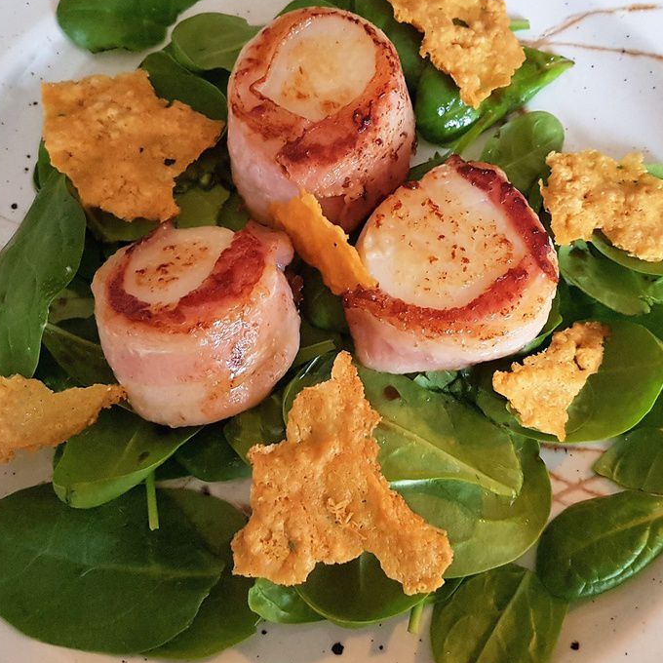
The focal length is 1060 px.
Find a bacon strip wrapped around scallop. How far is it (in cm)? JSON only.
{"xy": [318, 114], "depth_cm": 26.9}
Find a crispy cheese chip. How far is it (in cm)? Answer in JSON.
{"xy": [333, 496], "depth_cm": 24.7}
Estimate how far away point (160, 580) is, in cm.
25.9
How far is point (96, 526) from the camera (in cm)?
26.4
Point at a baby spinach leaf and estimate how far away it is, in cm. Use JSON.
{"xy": [90, 569], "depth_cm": 26.0}
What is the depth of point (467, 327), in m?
0.256
